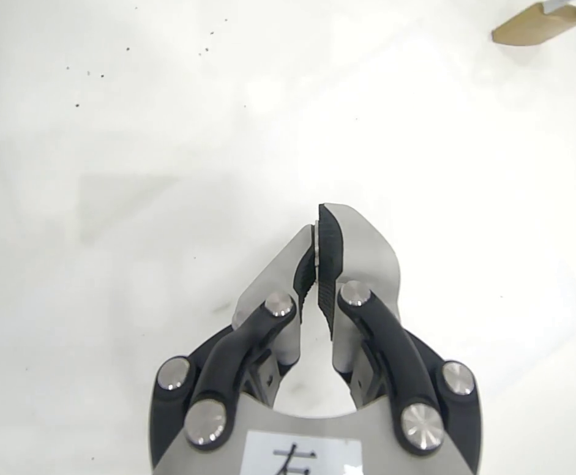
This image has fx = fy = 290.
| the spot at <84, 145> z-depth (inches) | 5.5 |
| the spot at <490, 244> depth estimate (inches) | 7.0 |
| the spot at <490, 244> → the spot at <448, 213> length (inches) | 1.5 |
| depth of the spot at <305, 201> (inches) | 6.1 |
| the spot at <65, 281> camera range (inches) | 5.6 |
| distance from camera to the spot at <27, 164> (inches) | 5.4 |
